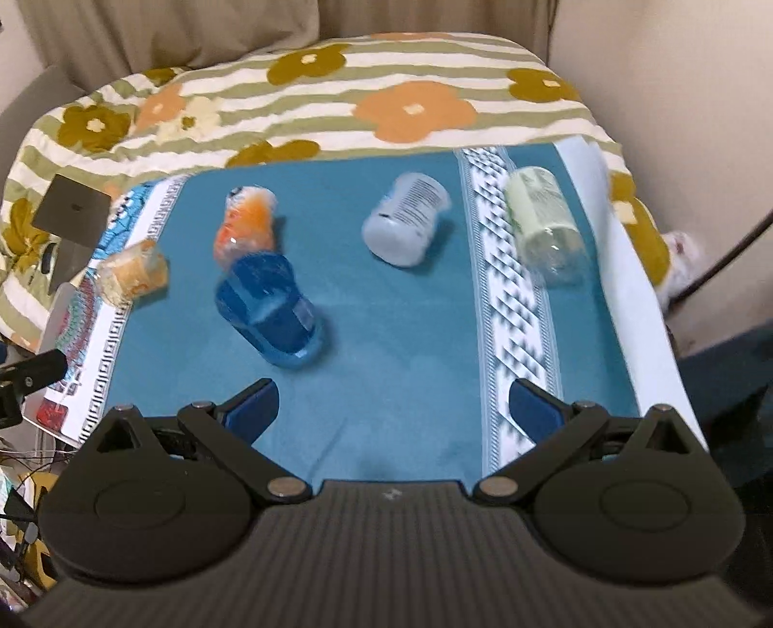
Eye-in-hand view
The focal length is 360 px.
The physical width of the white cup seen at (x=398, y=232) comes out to 0.056 m.
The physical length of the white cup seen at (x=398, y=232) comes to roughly 0.090 m.
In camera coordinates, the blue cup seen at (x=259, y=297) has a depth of 0.287 m.
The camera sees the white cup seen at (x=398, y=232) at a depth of 0.302 m.
